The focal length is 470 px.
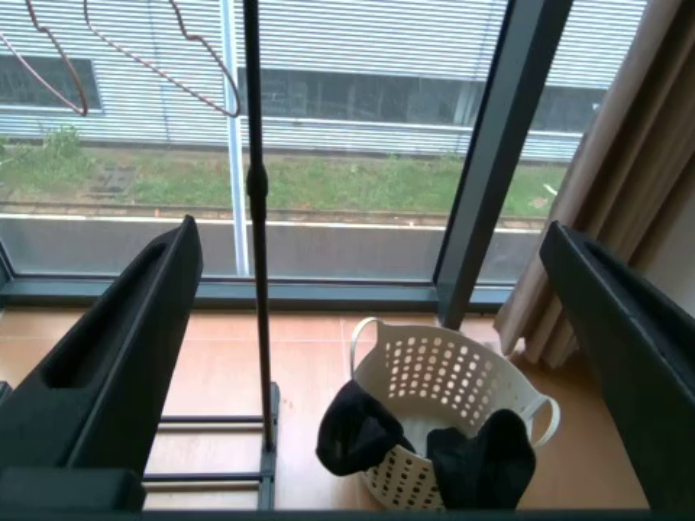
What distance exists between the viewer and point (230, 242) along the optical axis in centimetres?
153.7

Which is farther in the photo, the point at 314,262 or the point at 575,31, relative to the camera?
the point at 314,262

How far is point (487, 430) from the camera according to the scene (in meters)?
0.874

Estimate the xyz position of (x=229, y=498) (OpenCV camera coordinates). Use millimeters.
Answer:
(-271, 548, 1075)

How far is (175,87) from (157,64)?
0.223 feet

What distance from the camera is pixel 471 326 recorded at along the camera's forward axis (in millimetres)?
1588

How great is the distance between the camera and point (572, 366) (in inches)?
58.82

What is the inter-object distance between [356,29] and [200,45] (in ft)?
1.259

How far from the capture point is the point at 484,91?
1.287m

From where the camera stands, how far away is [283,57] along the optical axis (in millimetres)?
1175

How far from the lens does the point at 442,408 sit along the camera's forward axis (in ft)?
4.208

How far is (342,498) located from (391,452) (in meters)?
0.243

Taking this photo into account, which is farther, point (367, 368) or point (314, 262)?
point (314, 262)

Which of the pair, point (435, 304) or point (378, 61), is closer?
point (378, 61)

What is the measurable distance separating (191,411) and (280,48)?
0.954 metres

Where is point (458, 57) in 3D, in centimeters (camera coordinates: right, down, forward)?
(28.6, -52.5, 121.9)

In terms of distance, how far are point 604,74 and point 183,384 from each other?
138.2cm

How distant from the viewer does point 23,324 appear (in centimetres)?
136.8

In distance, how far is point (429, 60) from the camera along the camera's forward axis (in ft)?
3.993

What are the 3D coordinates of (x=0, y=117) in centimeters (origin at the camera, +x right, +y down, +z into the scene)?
(-90.6, -37.3, 120.7)

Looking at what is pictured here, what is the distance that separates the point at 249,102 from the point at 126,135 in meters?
0.787
